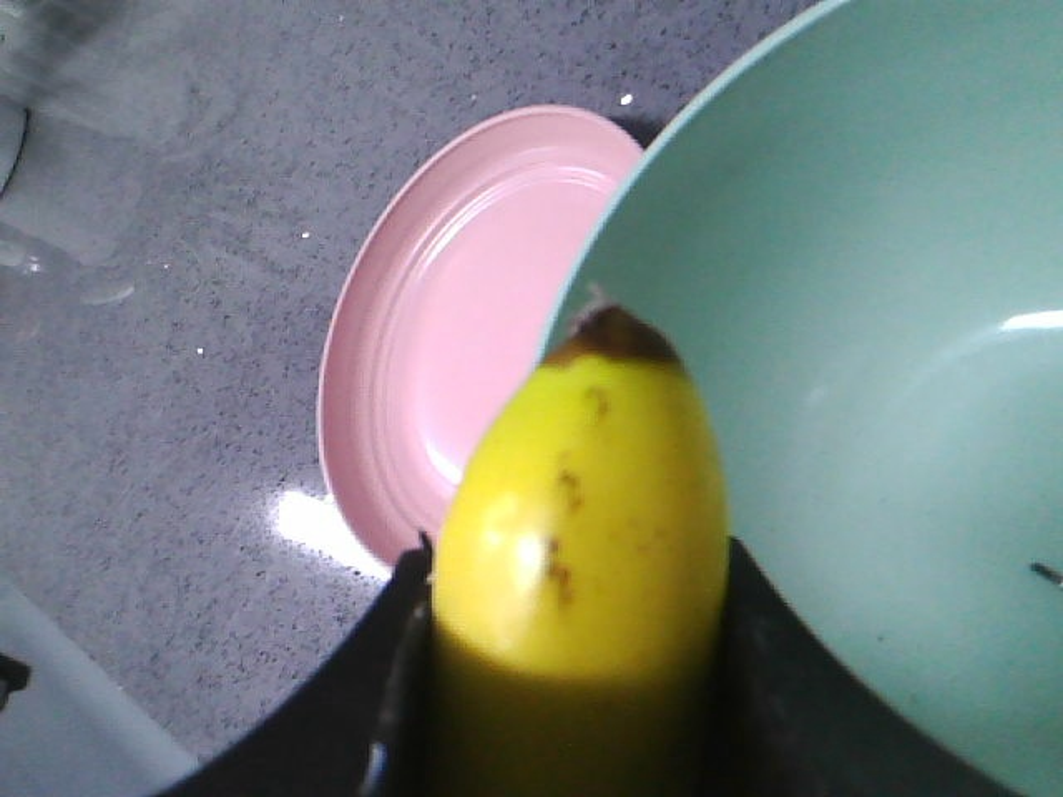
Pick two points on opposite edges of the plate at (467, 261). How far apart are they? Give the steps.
Actual span ≈ 19.6 cm
Opposite edges: (341, 513), (549, 106)
Span in pixels = √((549 - 341)² + (513 - 106)²) = 457 px
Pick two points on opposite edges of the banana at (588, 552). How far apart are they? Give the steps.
Actual span ≈ 3.2 cm
Opposite edges: (439, 549), (727, 555)
Span in pixels = √((727 - 439)² + (555 - 549)²) = 288 px
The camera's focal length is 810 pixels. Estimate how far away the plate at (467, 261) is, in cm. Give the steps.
Depth = focal length × actual span / span in pixels = 810 × 19.6 / 457 = 34.7 cm
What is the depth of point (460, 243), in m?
0.38
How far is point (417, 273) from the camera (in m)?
0.39
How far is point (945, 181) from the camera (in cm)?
20.2
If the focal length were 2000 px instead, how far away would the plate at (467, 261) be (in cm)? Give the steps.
Depth = focal length × actual span / span in pixels = 2000 × 19.6 / 457 = 85.8 cm
